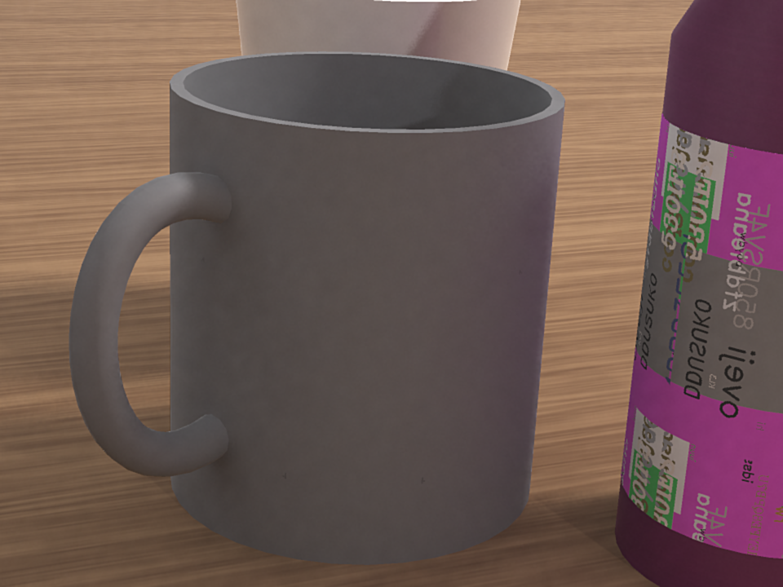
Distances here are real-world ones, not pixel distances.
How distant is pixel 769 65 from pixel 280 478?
5.33 inches

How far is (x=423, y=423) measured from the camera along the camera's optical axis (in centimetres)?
31.5

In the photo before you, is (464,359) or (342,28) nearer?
(464,359)

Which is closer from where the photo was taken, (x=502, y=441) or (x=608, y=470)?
(x=502, y=441)

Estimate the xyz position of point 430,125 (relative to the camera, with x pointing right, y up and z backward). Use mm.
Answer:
(10, 44, -375)

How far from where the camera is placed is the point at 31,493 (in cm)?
34.7

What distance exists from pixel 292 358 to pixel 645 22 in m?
0.872

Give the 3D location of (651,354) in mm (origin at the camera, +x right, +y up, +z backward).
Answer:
(56, -13, -314)

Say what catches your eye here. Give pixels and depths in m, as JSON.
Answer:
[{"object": "mug", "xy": [338, 302], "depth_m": 0.302}]

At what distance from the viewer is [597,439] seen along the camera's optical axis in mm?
392

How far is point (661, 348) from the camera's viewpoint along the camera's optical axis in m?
0.309

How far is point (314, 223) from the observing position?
0.297 metres

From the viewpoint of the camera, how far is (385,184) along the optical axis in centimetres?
29.4

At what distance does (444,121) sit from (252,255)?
0.088 meters

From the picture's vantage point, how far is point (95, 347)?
289mm

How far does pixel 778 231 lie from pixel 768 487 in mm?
55

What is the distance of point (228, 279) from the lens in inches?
12.23

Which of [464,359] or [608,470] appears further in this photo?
[608,470]
